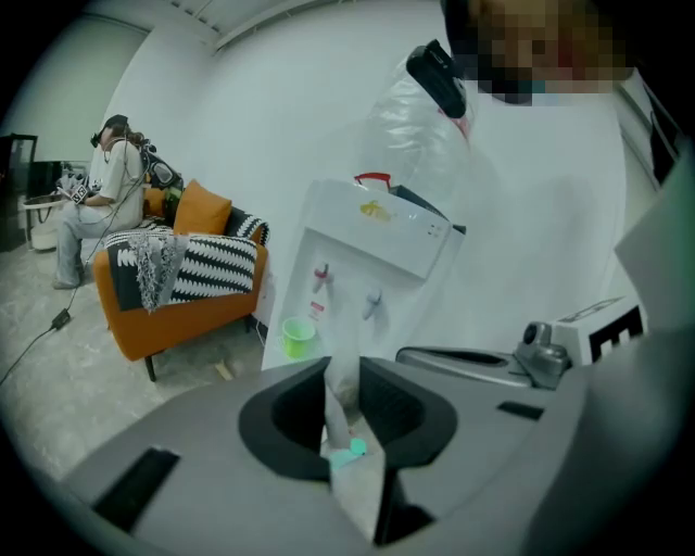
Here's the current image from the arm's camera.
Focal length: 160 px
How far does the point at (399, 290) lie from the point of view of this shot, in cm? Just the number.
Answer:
31.0
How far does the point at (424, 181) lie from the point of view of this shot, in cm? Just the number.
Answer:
28.1
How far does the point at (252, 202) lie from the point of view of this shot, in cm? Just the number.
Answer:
74.9
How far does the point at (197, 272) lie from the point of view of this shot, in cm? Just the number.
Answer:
42.4
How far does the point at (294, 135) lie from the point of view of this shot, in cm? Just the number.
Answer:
61.5
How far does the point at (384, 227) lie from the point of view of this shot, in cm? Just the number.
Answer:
26.4
